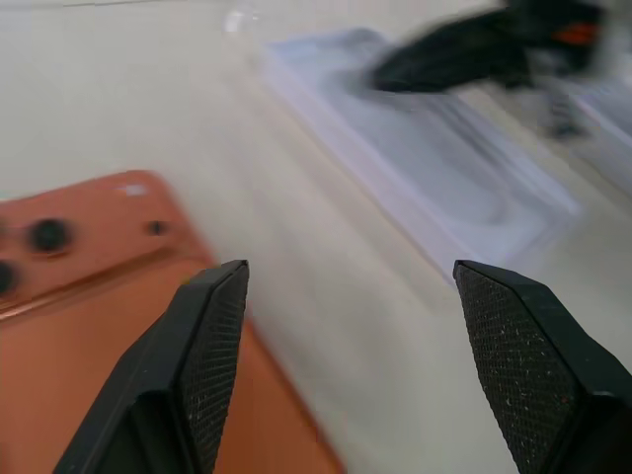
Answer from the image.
closest to cam between point 292,83 and point 582,161?
Point 292,83

Depth of point 458,69 from the viewer?
Around 19.9 centimeters

Point 565,225 closer than 10 centimeters to the lens? (Y/N)
N

I want to know how far point 311,454 is from point 474,71.
Around 19.1 centimeters

